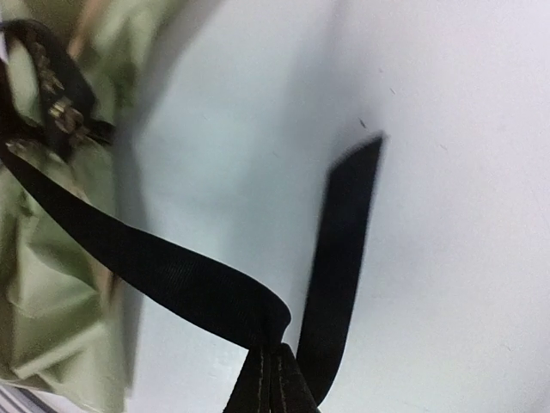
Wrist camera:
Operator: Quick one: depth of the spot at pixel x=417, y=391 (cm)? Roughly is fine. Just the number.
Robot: 14
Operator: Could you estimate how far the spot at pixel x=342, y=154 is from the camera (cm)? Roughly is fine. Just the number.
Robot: 15
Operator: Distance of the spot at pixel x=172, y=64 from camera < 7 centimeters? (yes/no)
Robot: no
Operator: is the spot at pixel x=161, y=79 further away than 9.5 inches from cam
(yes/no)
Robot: no
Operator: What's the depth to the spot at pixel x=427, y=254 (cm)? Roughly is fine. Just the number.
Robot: 14
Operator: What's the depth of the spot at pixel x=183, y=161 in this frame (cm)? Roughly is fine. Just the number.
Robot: 15
